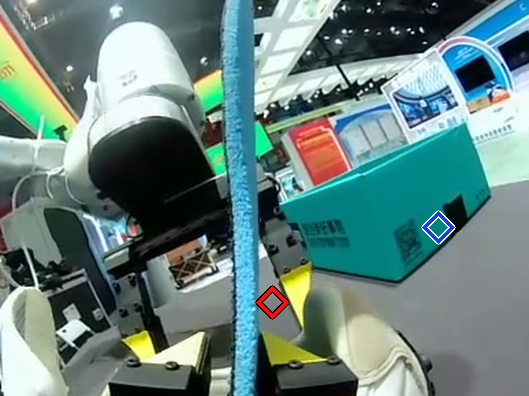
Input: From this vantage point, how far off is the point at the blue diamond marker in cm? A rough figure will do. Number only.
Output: 35
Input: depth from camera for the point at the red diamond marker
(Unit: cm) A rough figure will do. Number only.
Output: 47
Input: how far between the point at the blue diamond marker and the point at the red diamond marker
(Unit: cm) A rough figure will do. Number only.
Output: 29
